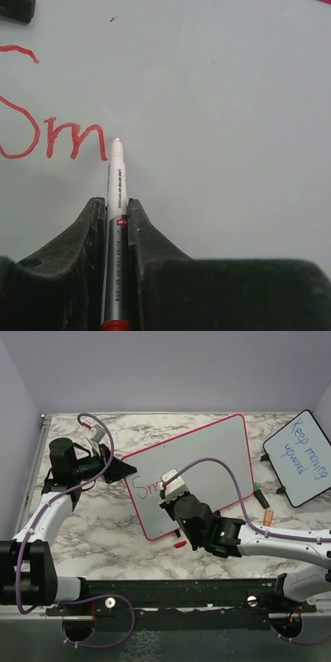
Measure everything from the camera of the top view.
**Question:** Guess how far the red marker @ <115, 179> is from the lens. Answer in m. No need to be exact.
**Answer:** 0.15 m.

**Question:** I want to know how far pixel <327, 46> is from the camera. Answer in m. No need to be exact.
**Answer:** 0.21 m, roughly.

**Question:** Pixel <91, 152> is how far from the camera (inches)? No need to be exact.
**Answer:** It's roughly 8 in from the lens.

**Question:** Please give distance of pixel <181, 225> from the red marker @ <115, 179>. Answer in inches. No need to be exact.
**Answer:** It's about 5 in.

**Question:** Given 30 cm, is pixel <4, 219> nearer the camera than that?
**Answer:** Yes.

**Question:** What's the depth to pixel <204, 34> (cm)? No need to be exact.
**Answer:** I'd estimate 19 cm.

